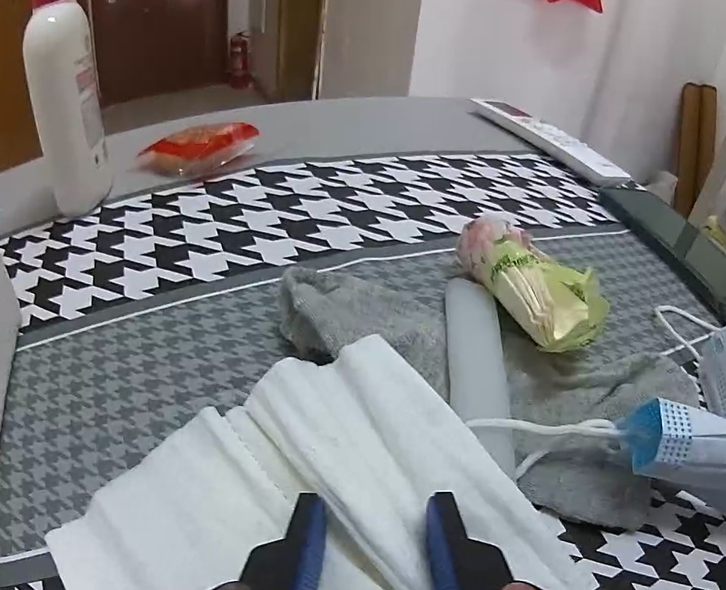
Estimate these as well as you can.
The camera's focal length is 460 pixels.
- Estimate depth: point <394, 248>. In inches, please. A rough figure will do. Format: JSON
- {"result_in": 10}
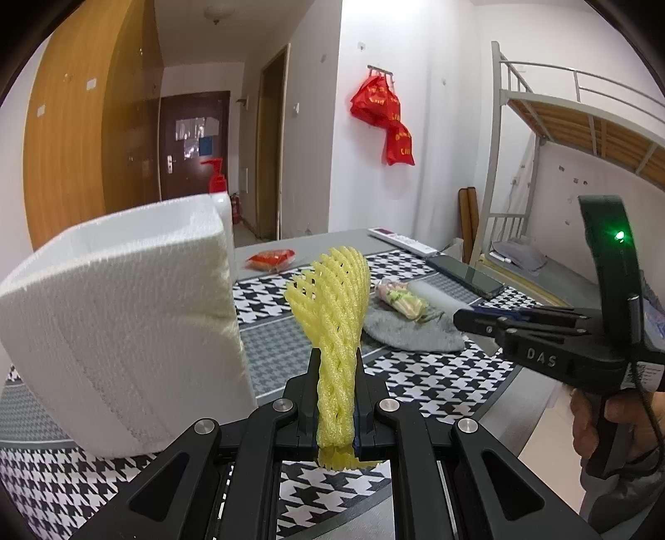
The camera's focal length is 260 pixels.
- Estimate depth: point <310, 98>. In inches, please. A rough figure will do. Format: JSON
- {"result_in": 53}
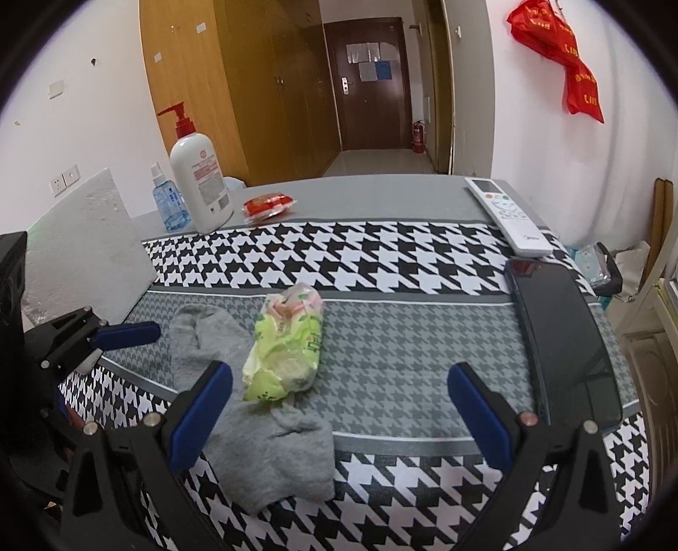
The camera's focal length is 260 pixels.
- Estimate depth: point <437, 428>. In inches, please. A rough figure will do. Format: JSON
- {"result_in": 5}
